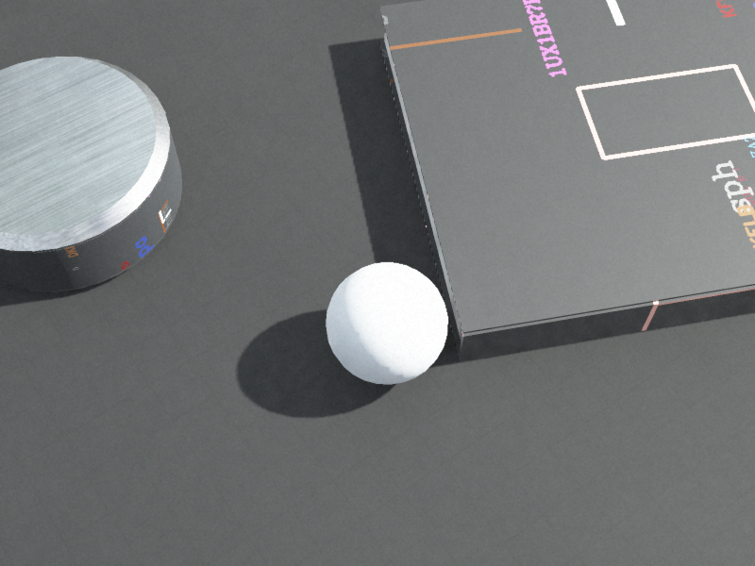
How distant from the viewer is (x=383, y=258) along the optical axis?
37.2 cm

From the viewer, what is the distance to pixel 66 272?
0.350 metres

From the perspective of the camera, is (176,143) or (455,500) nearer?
(455,500)

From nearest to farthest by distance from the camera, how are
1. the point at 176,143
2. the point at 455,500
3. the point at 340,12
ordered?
the point at 455,500, the point at 176,143, the point at 340,12

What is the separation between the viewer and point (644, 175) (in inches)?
14.42

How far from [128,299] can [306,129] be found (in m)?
0.097

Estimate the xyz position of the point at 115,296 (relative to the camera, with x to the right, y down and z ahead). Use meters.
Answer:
(-0.093, 0.005, 0.364)

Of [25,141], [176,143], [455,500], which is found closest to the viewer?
[455,500]

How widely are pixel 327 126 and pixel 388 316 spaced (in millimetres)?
114

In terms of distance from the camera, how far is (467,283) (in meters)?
0.344

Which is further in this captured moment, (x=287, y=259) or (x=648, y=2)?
(x=648, y=2)

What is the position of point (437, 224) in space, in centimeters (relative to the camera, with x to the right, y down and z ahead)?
(2.1, -2.0, 35.6)

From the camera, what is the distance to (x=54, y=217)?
339 millimetres

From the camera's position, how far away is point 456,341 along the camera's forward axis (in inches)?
13.94

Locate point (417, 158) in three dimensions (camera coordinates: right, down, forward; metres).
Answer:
(0.015, -0.047, 0.386)

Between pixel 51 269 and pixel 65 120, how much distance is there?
2.12 inches

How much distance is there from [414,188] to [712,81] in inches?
4.70

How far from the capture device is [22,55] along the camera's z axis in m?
0.421

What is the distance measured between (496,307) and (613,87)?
0.107 m

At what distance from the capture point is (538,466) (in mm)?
333

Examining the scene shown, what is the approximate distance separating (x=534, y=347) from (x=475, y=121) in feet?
0.288

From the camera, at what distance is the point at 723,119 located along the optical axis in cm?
37.9

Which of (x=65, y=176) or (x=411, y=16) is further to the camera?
(x=411, y=16)
